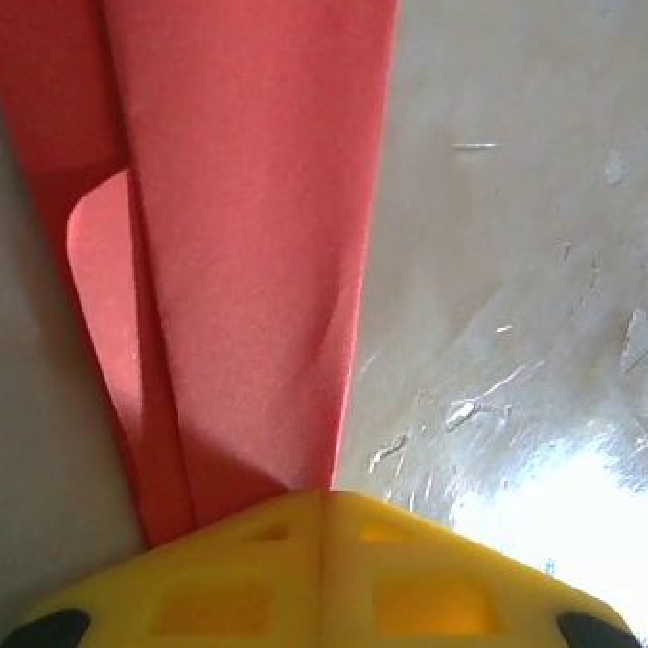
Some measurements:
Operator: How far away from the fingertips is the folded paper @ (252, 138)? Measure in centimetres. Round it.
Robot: 5 cm.
